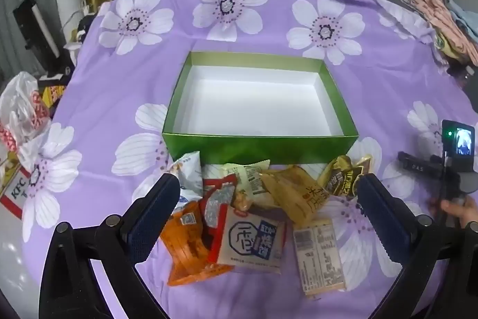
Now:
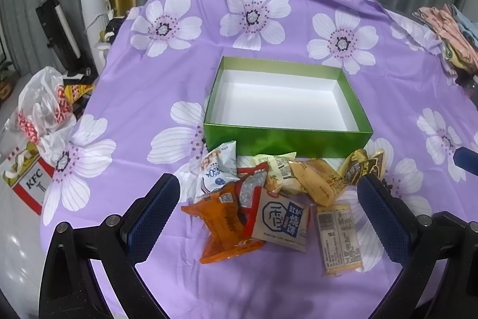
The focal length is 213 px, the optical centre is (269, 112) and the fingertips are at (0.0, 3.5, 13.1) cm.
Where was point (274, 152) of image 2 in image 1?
[245, 160]
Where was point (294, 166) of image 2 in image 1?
[266, 179]
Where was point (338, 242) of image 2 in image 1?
[317, 263]
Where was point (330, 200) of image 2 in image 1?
[307, 219]
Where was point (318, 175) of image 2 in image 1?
[293, 189]
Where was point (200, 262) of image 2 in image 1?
[168, 284]
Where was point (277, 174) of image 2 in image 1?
[247, 188]
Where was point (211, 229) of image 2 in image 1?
[172, 255]
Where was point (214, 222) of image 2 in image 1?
[175, 247]
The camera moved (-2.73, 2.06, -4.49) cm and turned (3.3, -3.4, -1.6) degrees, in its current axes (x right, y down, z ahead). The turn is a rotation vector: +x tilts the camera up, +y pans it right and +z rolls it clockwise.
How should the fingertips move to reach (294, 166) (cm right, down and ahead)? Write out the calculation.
Same point in image 1: (266, 179)
Lens distortion: small
Corrected for the turn = (266, 179) rotated by (-3.3, 3.4, 1.6) degrees = (277, 193)
Disparity in y = 193 − 166 = 27 px
Pixels from centre = 193 − 112 = 81 px
Depth = (focal length × move down − pixels from centre × move ahead) / disparity = (213 × 2.06 − 81 × (-4.49)) / 27 = (438.78 − (-363.69)) / 27 = 802.47 / 27 = 29.7 cm
Right of the camera ≈ 3.6 cm
Down from the camera ≈ 7.7 cm
Offset = (right, down, depth) − fingertips = (3.6, 7.7, 29.7) − (0.0, 3.5, 13.1) = (3.6, 4.2, 16.6) cm
Between the fingers? no
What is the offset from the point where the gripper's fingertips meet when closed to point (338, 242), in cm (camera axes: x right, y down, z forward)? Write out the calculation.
Same point in image 1: (317, 263)
Lens distortion: too large to triangulate
Estimated depth ≈ 23.3 cm
Right of the camera ≈ 9.1 cm
Down from the camera ≈ 17.1 cm
Offset = (right, down, depth) − fingertips = (9.1, 17.1, 23.3) − (0.0, 3.5, 13.1) = (9.1, 13.6, 10.2) cm
Between the fingers? no
